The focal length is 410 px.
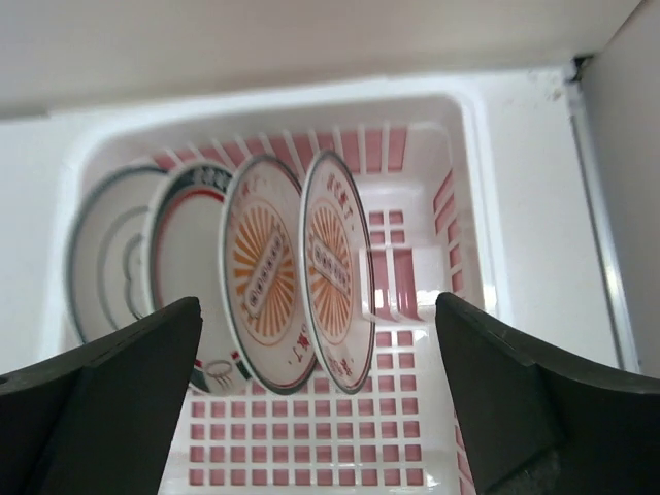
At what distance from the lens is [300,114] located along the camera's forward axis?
30.5cm

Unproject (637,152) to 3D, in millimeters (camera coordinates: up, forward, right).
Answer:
(98, 403, 306)

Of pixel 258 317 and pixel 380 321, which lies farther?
pixel 380 321

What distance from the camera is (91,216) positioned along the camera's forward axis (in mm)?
268

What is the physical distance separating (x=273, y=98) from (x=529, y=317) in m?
0.31

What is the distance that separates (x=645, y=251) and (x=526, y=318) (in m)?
0.14

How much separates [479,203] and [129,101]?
1.427ft

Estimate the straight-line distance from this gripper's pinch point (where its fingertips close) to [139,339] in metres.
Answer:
0.06

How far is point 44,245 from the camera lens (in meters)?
0.45

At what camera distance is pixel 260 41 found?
409 millimetres

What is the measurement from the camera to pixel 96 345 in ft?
0.32

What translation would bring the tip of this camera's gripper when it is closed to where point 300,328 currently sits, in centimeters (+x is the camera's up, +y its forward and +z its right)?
(-4.8, 20.1, -2.2)

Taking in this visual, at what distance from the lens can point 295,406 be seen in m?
0.38

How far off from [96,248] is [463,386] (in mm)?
256

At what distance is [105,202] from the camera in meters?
0.28

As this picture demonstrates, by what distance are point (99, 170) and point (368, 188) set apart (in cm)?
23.9

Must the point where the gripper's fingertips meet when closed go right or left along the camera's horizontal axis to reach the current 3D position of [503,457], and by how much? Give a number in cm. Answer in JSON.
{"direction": "right", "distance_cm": 4.4}

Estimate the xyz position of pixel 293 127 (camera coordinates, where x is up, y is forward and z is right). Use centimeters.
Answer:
(9.7, 32.0, -3.0)

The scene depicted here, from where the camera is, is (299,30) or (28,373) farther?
(299,30)

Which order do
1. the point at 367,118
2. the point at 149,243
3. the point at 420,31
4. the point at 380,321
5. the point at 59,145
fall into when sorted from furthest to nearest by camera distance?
the point at 59,145
the point at 420,31
the point at 380,321
the point at 367,118
the point at 149,243

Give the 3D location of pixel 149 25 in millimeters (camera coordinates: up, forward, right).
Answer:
(212, 379, -172)

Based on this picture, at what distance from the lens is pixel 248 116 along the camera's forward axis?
0.995 feet

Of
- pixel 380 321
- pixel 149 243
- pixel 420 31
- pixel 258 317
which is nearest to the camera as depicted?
pixel 149 243

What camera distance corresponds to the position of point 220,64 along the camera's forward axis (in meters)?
0.44

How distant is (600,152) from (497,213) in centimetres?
27.9

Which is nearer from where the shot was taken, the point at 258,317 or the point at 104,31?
the point at 258,317

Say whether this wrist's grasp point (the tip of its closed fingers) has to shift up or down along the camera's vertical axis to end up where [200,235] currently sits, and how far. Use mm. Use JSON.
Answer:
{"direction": "up", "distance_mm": 30}
